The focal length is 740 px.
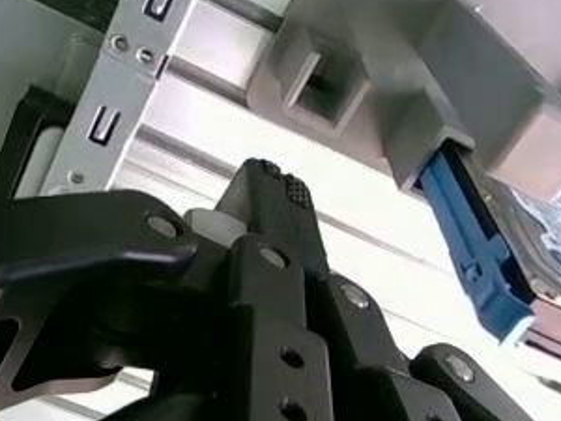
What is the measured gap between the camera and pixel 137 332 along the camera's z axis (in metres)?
0.109

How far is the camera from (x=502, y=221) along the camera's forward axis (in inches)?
11.48

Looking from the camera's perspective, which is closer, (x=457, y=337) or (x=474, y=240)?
(x=474, y=240)

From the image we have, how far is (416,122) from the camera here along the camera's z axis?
36.7 centimetres

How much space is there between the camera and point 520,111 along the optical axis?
0.777 ft

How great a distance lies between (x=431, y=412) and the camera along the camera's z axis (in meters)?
0.097

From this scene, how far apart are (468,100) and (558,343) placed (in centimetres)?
9.4

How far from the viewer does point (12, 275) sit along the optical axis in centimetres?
8.8

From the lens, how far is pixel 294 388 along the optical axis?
0.289ft

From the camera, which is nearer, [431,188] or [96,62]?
[96,62]

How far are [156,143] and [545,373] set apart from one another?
28.3 cm

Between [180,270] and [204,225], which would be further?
[204,225]

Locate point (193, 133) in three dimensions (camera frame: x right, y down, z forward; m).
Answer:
(-0.046, -0.039, 0.385)

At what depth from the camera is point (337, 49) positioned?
0.353m

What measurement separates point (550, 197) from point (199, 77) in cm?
19.0

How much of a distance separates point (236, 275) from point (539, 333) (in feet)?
0.582

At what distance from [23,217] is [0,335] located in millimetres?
16

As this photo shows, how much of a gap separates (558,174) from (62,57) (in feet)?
0.509

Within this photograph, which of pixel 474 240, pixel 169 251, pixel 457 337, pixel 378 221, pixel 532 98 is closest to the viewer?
pixel 169 251

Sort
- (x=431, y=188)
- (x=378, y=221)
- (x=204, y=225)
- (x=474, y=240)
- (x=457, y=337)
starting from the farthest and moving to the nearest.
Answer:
(x=457, y=337), (x=378, y=221), (x=431, y=188), (x=474, y=240), (x=204, y=225)

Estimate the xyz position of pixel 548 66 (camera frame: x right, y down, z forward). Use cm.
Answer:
(12.7, -6.8, 37.0)

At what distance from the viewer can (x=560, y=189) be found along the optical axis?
24.5 cm

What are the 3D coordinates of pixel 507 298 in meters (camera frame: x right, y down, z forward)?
(0.074, 0.029, 0.250)
